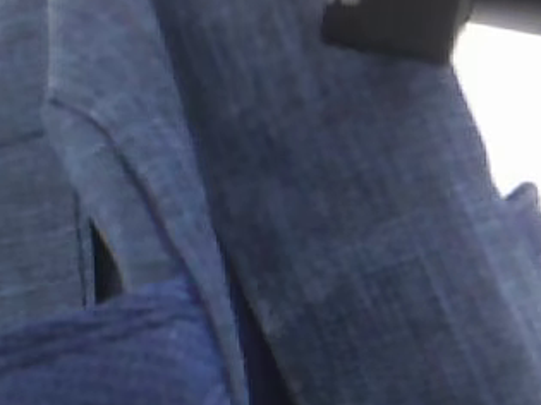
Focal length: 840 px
### how far between the spot at (193, 254) and the spot at (493, 114)
(in centimetres) Tell me briefly.
About 30.5 centimetres, straight-line.

### When you look at this photo, can you tell me which of the two, the spot at (538, 146) or the spot at (227, 100), is positioned farther away from the camera that took it? Tell me briefly.
the spot at (538, 146)

### Could you estimate how far the spot at (182, 225) is from the camera? (in centimetres) Tell me briefly.
10.9 centimetres, roughly.

### The spot at (129, 385) vs the spot at (493, 114): is the first one nearer the camera?
Yep.

### What's the depth of the spot at (193, 254) in this frame? (in centimetres) Tell me briefly.
Maybe 10.7 centimetres.

### Depth reading at the spot at (310, 388)? (in centimetres) Answer in a sentence.
The camera is 12.4 centimetres from the spot at (310, 388).

### Quick check: how far is the spot at (129, 385) from the spot at (538, 146)? (in centimetres) Answer in a sentence.
I get 34.0 centimetres.

